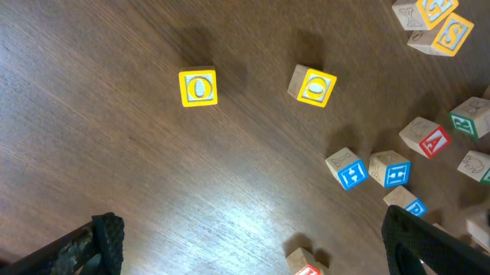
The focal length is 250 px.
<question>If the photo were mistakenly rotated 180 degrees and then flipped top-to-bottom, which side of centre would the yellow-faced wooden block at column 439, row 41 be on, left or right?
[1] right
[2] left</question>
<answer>2</answer>
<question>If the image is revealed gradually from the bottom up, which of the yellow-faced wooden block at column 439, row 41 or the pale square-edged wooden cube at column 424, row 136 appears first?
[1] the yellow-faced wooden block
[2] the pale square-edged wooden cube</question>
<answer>2</answer>
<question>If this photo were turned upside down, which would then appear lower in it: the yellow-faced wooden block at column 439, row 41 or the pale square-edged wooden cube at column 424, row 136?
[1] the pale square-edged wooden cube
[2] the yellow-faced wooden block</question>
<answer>2</answer>
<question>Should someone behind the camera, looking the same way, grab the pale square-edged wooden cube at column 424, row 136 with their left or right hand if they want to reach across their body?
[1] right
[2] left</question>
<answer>2</answer>
